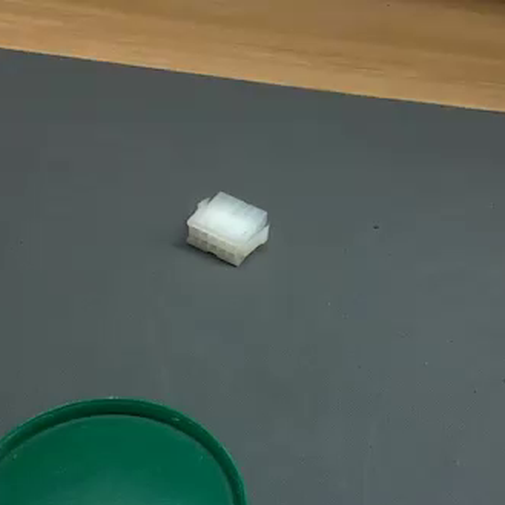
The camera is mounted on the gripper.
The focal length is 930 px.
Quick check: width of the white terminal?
1.2 in
